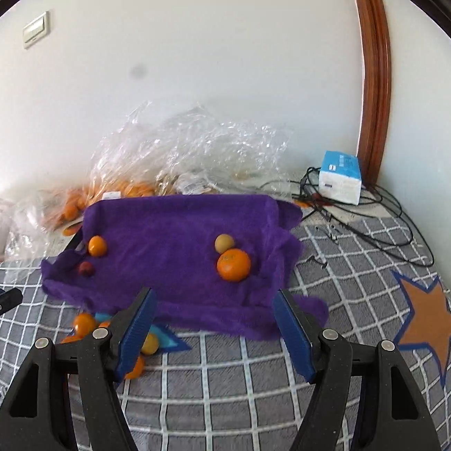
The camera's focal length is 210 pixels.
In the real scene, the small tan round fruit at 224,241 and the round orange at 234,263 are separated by 0.046 meters, point to point.
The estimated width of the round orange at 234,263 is 0.041 meters.
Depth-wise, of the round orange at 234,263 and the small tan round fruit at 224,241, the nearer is the round orange.
